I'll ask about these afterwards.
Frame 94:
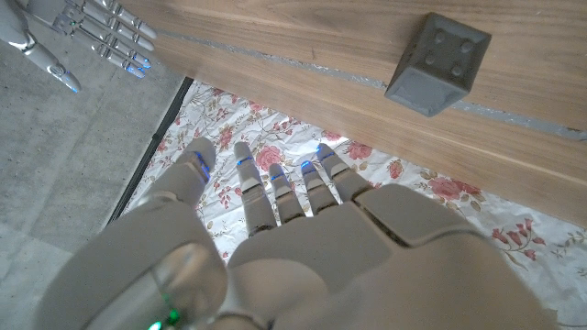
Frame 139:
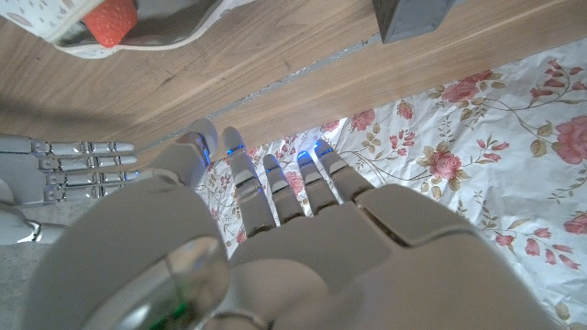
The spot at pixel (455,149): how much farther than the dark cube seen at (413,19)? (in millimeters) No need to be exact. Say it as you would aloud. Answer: two hundred thirty-three millimetres
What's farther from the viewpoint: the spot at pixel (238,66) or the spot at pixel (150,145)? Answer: the spot at pixel (150,145)
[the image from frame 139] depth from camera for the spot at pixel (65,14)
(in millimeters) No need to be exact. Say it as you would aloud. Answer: one hundred fifty-five millimetres
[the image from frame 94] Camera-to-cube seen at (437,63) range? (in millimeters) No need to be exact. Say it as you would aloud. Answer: one hundred seventy-six millimetres
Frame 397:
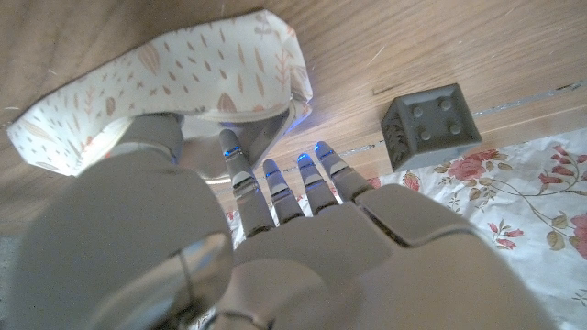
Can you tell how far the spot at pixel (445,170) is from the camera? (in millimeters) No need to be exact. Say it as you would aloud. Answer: four hundred sixty millimetres
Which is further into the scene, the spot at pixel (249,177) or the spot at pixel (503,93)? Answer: the spot at pixel (503,93)
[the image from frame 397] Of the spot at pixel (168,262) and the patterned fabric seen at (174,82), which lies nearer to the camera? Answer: the spot at pixel (168,262)
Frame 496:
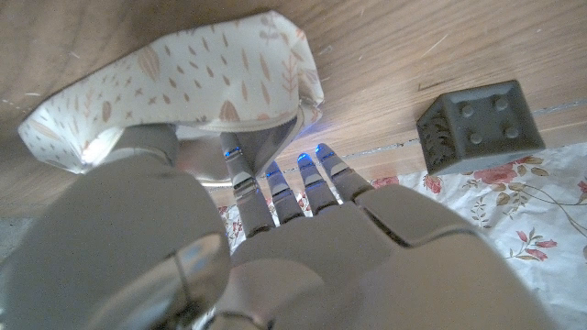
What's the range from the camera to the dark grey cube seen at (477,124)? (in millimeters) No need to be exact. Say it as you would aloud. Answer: one hundred fifty-eight millimetres
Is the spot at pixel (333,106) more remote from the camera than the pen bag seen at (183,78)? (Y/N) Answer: Y
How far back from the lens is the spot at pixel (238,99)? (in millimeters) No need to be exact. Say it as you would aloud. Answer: ninety-four millimetres
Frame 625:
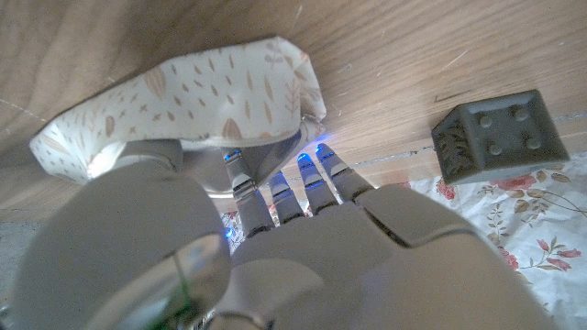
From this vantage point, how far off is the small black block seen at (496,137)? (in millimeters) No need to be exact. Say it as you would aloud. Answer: one hundred fifty-five millimetres
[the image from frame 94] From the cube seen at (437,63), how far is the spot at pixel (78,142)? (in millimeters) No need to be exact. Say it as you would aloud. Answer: one thousand eight millimetres
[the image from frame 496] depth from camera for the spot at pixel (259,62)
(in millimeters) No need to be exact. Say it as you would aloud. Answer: ninety-one millimetres
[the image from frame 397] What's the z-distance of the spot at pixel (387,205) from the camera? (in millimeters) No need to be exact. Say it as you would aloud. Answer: seventy-four millimetres
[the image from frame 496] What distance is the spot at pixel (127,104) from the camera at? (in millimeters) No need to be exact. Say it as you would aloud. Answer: ninety millimetres
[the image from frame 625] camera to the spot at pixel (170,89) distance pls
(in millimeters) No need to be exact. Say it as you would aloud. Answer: ninety-one millimetres
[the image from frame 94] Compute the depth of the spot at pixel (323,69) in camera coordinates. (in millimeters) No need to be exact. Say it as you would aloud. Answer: three hundred thirty-four millimetres
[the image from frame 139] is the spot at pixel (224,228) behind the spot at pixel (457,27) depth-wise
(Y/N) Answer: Y
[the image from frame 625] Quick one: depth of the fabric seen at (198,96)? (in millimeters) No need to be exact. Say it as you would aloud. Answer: ninety millimetres
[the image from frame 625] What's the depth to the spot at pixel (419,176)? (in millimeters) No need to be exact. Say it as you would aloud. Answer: four hundred fifty-one millimetres
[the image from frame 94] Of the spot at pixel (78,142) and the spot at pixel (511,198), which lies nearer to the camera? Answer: the spot at pixel (511,198)
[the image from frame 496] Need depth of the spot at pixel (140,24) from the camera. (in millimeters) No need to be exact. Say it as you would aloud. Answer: eighty-eight millimetres
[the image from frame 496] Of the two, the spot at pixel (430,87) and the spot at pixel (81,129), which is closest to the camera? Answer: the spot at pixel (81,129)
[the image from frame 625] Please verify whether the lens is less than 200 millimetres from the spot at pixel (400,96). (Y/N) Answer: Y
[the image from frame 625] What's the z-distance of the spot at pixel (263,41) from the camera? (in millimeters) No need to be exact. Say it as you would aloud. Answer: eighty-seven millimetres
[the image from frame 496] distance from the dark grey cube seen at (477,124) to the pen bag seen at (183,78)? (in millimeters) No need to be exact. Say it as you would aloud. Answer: two hundred three millimetres
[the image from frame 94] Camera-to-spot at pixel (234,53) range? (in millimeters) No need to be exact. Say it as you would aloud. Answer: four hundred thirty-eight millimetres
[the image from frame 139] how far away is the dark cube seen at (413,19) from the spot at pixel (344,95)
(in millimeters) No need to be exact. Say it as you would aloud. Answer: two hundred forty-four millimetres
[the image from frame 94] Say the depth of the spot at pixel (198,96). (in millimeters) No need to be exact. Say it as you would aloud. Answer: eight hundred seventeen millimetres
